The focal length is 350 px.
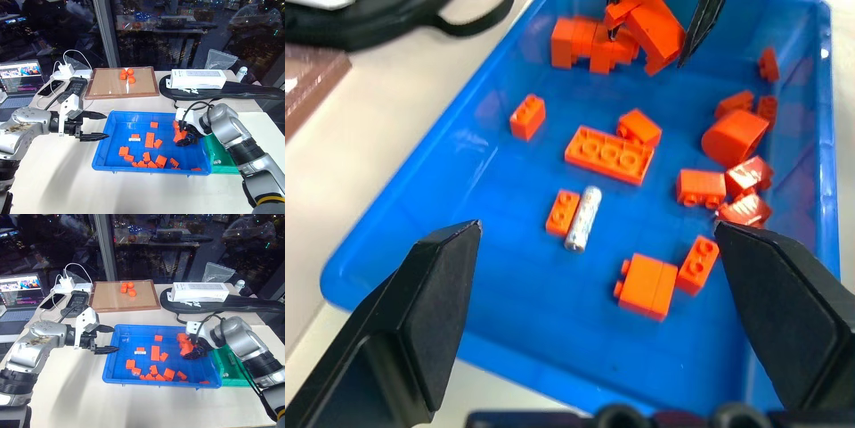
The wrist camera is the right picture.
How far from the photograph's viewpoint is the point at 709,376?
0.184 meters

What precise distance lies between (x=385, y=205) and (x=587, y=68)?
0.708 ft

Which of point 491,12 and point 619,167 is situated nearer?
point 619,167

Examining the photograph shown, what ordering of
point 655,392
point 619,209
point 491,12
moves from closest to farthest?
point 655,392 → point 619,209 → point 491,12

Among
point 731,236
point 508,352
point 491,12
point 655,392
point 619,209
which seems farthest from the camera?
point 491,12

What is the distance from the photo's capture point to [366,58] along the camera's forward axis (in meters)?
0.328

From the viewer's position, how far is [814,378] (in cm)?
6.4

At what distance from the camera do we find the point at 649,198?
24.1 cm

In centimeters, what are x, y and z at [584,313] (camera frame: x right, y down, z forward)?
(0.8, 5.6, 20.1)

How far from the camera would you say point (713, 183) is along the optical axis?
0.760ft

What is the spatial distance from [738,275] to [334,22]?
396mm

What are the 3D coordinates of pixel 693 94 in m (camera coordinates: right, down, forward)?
(0.104, -0.102, 0.296)

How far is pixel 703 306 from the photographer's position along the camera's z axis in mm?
202

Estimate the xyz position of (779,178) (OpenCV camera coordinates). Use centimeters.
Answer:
(13.7, -2.5, 23.0)

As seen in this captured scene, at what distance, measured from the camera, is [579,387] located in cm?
13.3

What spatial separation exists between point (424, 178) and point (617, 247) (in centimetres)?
12.2

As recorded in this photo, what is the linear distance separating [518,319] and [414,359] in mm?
140

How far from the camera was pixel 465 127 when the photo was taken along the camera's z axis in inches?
8.80

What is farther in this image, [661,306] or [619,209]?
[619,209]

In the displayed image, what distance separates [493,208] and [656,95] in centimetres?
16.8

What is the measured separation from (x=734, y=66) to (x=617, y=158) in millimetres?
160

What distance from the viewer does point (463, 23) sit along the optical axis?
0.335m

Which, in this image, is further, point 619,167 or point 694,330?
point 619,167
